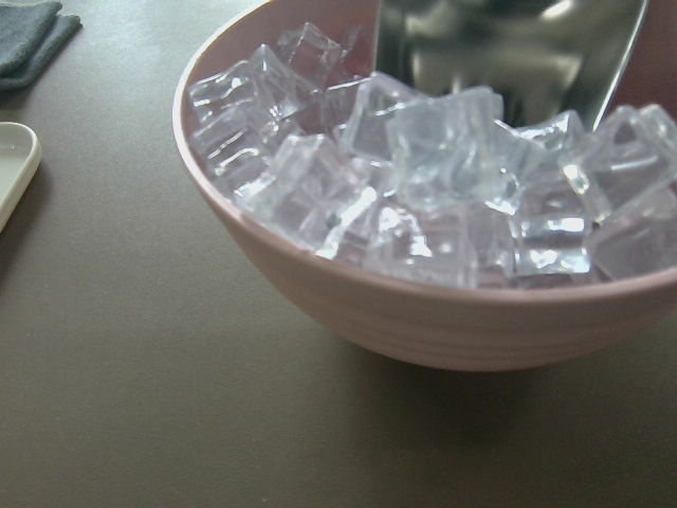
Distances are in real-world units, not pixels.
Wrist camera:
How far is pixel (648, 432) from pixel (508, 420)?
5.2 cm
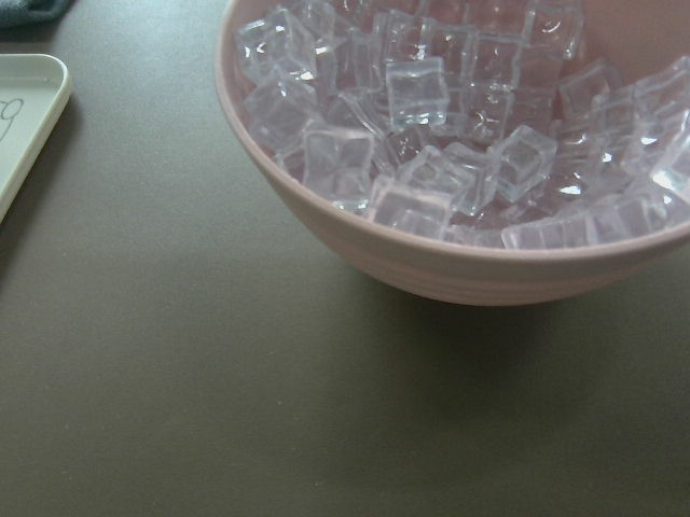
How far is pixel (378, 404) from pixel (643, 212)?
12.0 cm
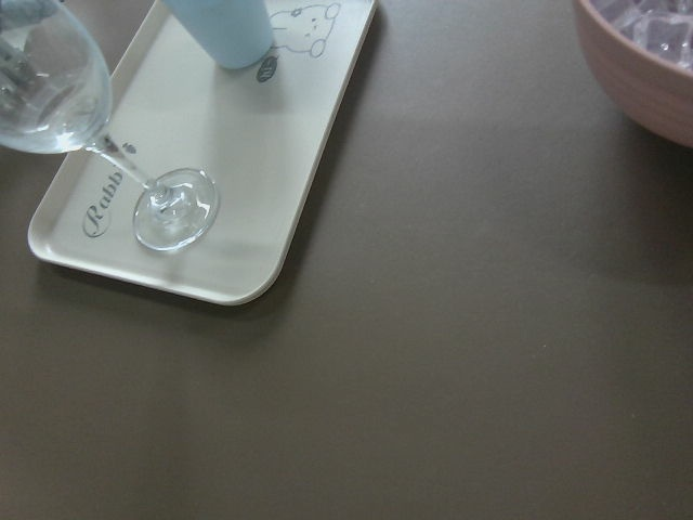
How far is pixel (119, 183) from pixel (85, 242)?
5.3 cm
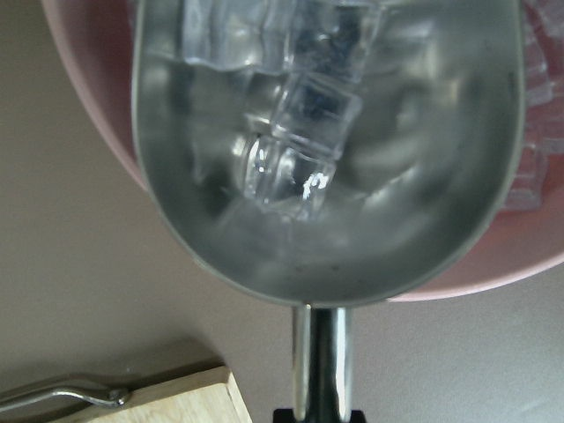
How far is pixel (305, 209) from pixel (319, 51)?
5.3 cm
